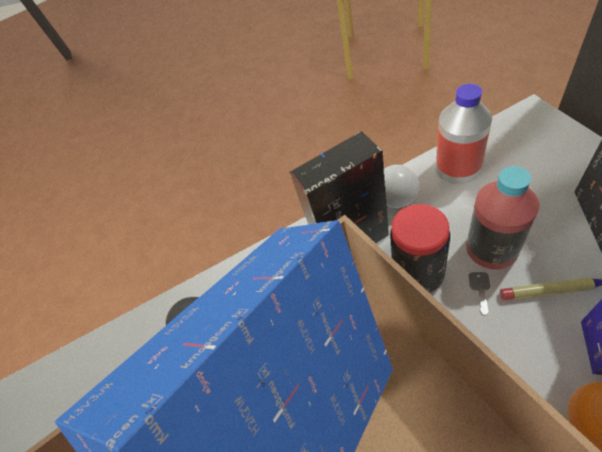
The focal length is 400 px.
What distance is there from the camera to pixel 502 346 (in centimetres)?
46.0

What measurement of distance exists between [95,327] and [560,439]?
163.4 cm

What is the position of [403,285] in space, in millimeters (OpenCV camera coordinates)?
(107, 63, 423)

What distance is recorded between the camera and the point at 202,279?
0.60 metres

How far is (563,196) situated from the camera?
1.801ft

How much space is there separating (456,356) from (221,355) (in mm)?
295

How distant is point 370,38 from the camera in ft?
7.46

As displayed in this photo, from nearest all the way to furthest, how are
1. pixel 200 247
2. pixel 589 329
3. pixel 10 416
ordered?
1. pixel 589 329
2. pixel 10 416
3. pixel 200 247

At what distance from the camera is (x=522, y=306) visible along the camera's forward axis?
48.0 centimetres

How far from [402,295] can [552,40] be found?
2085 mm

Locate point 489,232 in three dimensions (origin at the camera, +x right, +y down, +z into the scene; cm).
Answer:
(21.4, 0.7, 45.6)

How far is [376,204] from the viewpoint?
504 millimetres

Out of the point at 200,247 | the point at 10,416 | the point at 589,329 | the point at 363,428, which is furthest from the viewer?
the point at 200,247

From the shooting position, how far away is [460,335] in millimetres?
372

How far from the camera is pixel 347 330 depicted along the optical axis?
1.035ft

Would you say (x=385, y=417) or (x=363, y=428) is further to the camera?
(x=385, y=417)

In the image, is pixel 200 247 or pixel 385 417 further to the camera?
pixel 200 247

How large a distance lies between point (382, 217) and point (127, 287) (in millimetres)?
1421

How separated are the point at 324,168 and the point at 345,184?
0.03m

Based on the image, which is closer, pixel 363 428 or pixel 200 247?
pixel 363 428

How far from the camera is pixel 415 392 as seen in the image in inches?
17.73

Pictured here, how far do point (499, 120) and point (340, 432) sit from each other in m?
0.56

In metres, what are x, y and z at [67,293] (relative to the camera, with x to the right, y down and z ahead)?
(-0.993, 0.286, 1.712)
